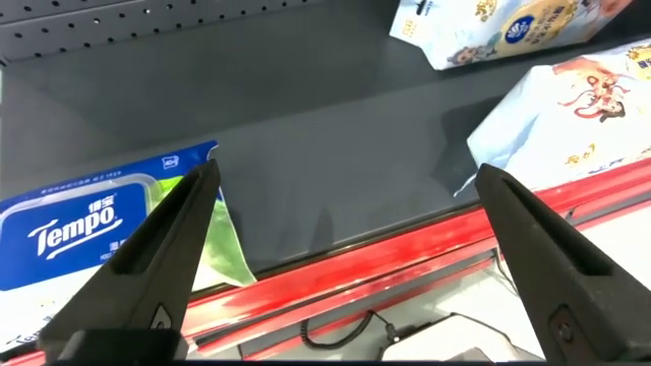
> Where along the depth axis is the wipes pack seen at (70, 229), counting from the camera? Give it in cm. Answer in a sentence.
The wipes pack seen at (70, 229) sits 23.5 centimetres from the camera.
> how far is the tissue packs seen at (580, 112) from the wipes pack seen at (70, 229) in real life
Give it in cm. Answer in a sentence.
The straight-line distance between the wipes pack seen at (70, 229) and the tissue packs seen at (580, 112) is 36.9 centimetres.
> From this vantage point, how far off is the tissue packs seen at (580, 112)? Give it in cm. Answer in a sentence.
The tissue packs seen at (580, 112) lies at roughly 23.8 centimetres from the camera.
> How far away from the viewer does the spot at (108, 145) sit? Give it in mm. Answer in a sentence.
Relative to the camera, the spot at (108, 145) sits at a depth of 324 millimetres.
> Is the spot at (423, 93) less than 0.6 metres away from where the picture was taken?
Yes
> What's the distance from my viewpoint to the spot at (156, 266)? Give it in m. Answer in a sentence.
The range from the camera to the spot at (156, 266) is 0.079 metres.
